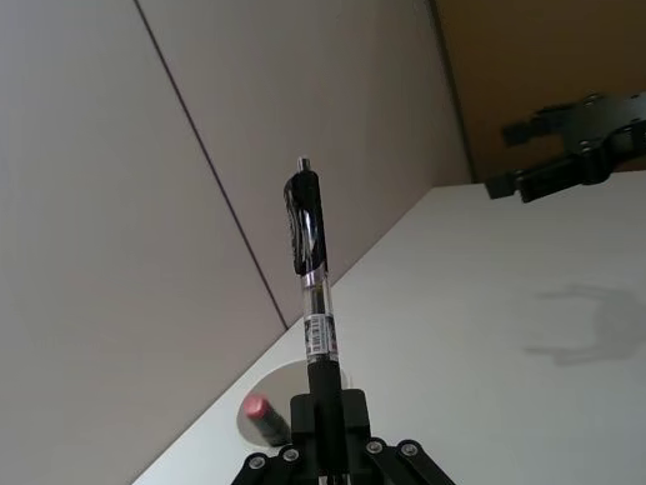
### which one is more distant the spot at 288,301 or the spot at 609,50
the spot at 609,50

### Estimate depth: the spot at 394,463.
roughly 14.6 centimeters

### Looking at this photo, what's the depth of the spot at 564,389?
roughly 42.2 centimeters

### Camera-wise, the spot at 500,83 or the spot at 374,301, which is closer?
the spot at 374,301

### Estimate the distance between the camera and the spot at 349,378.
roughly 49.9 centimeters

